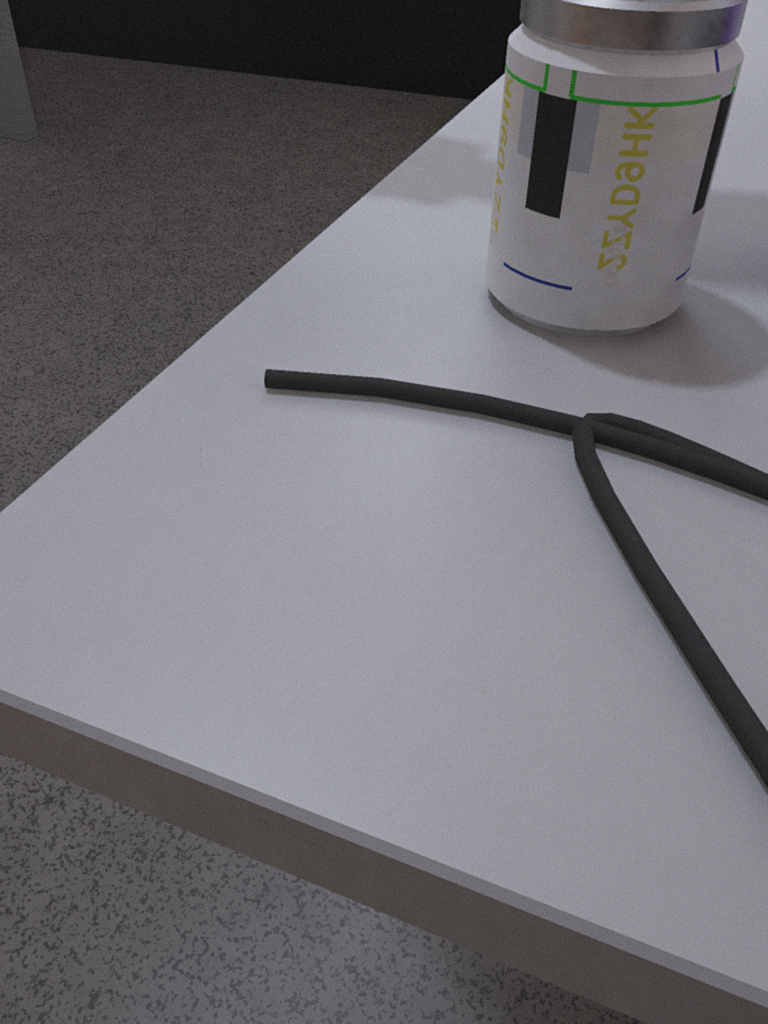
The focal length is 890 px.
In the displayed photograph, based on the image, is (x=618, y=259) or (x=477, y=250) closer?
(x=618, y=259)

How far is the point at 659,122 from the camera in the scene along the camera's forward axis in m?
0.29

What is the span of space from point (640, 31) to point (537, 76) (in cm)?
3.6

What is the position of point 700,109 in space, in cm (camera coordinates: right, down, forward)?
(10.5, -13.3, 29.5)

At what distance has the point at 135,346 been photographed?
1.79m

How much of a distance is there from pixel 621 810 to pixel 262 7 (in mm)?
3484

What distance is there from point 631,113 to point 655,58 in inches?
0.67

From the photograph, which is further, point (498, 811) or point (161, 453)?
point (161, 453)

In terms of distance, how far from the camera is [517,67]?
0.31 metres

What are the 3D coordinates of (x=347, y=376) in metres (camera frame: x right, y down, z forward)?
(-0.013, -0.047, 0.312)

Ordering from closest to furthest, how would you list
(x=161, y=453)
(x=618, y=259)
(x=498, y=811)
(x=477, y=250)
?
(x=498, y=811), (x=161, y=453), (x=618, y=259), (x=477, y=250)

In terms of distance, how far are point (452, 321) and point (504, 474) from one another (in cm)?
9.9

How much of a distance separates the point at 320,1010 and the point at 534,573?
769 millimetres

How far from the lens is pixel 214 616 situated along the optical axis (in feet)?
0.77

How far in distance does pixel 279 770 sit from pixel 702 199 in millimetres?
254

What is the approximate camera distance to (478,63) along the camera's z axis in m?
3.00

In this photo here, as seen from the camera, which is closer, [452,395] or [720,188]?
[452,395]

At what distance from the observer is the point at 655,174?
0.998 ft

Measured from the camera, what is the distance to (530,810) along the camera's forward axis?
19.3cm

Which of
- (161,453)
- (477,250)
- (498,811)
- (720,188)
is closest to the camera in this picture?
(498,811)

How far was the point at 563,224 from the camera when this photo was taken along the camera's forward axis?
1.049ft

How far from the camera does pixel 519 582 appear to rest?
246 mm

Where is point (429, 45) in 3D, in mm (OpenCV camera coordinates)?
(154, -1578, 3018)
